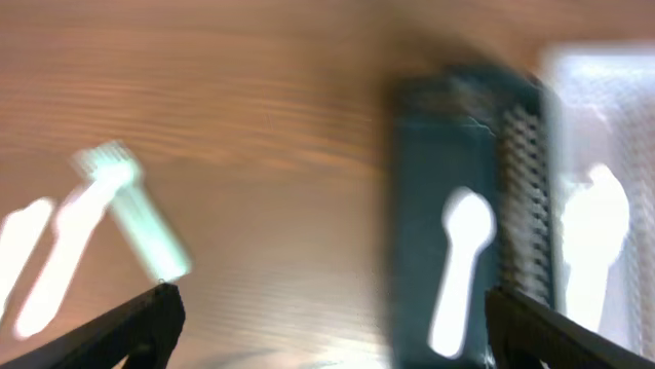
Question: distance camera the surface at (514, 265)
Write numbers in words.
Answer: Thirty-three centimetres.

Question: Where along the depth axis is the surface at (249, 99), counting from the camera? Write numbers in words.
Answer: Thirty-six centimetres.

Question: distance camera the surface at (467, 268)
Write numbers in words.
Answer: Thirty-three centimetres.

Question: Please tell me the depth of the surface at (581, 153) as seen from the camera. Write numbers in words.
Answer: Thirty-four centimetres.

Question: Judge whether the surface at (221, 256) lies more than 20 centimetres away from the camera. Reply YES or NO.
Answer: YES.

